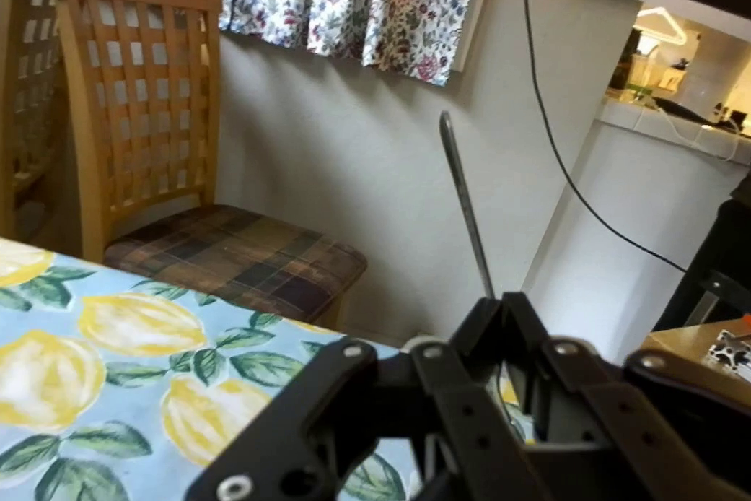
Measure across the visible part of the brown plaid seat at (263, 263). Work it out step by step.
Real size ~ 45.0 cm
Edges: (141, 227), (348, 289)
Apparent size = sqrt((348 - 141)**2 + (289 - 227)**2) = 216 px
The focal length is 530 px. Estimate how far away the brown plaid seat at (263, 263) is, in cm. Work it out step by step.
Depth = focal length * real size / apparent size = 530 * 45.0 / 216 = 110.4 cm
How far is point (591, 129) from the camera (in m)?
1.258
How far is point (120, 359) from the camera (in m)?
0.344
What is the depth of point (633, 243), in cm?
136.4
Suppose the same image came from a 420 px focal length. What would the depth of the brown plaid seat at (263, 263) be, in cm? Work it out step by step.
Depth = focal length * real size / apparent size = 420 * 45.0 / 216 = 87.5 cm
